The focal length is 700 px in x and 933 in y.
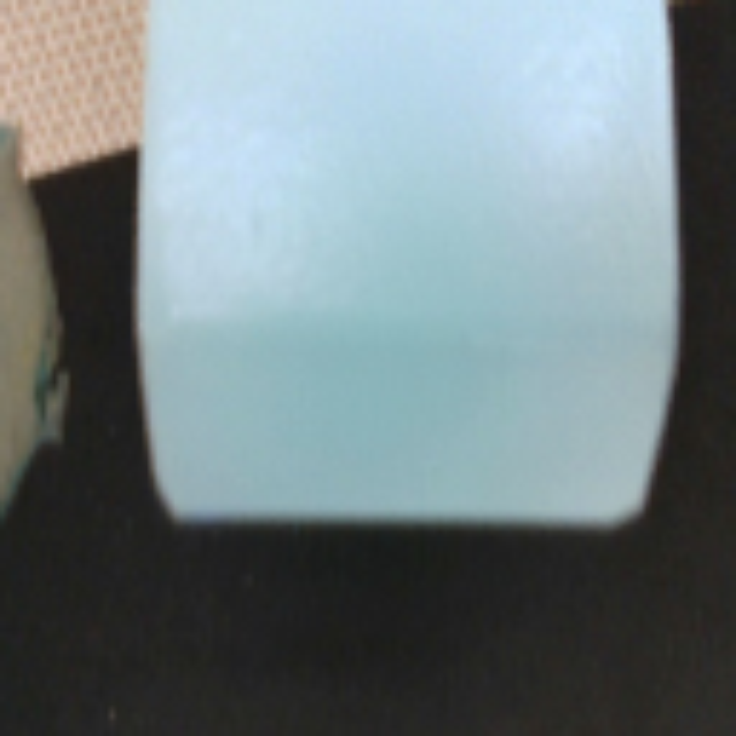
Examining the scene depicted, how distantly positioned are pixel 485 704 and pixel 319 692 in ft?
0.132

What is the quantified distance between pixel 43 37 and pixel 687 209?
0.357ft

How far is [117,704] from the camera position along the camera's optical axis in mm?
173

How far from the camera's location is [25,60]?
0.371 feet

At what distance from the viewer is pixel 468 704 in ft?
0.557

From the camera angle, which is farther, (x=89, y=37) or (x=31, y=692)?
(x=31, y=692)

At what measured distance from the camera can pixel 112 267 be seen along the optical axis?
0.128 m

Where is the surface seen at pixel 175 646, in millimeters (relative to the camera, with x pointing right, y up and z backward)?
(-45, -48, -167)

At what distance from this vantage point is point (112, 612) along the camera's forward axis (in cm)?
16.3

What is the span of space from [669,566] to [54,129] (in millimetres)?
139

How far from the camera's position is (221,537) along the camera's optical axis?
15.4 cm

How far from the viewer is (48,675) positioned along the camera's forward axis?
170 millimetres

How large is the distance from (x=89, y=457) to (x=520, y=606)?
0.320 feet

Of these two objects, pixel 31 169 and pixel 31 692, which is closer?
pixel 31 169

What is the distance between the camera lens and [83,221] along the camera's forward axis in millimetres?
124

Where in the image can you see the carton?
[405, 261]

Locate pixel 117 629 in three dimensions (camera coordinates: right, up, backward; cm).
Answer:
(-5.8, -4.4, -16.4)
